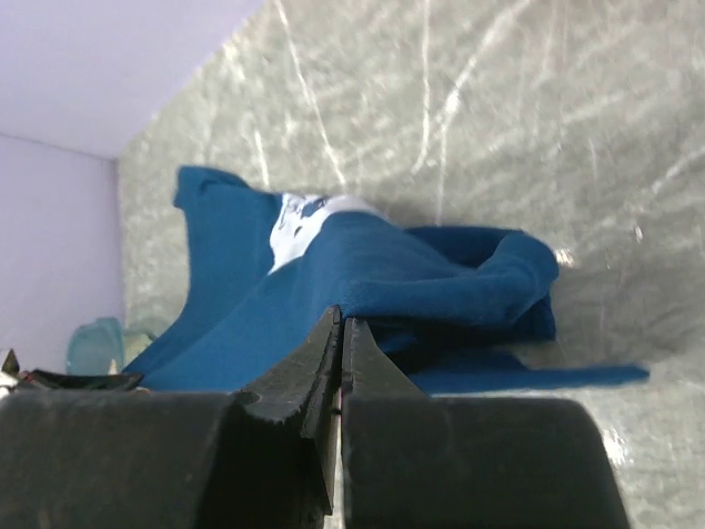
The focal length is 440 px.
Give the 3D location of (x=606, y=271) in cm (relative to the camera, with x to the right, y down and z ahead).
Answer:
(17.4, 0.5, 29.4)

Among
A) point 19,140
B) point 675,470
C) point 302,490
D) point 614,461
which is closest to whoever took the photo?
point 302,490

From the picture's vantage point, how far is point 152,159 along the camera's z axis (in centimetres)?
78.3

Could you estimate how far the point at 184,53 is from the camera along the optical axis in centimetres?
65.1

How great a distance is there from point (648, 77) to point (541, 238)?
12.5 centimetres

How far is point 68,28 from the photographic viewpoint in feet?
1.906

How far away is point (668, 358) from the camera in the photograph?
0.880 ft

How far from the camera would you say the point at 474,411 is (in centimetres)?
3.3

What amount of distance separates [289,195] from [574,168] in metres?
0.316

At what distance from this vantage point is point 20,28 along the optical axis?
574 millimetres

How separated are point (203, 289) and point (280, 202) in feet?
0.670

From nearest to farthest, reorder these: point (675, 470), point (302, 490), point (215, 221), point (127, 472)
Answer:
point (127, 472), point (302, 490), point (675, 470), point (215, 221)

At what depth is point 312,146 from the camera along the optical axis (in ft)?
1.636

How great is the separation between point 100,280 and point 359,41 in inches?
28.00

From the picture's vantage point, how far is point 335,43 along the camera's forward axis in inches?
18.94

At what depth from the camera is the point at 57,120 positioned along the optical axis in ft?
2.555

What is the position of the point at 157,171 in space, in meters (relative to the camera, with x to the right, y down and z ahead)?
(-0.345, -0.164, 0.771)

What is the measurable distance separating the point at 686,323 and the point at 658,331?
16 millimetres

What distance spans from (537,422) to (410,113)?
0.410 metres

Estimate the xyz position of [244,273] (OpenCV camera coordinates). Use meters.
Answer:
(-0.139, 0.012, 0.568)

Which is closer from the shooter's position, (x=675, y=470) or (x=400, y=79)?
(x=675, y=470)

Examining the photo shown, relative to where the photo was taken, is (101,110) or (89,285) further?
(89,285)

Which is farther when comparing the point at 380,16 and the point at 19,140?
the point at 19,140
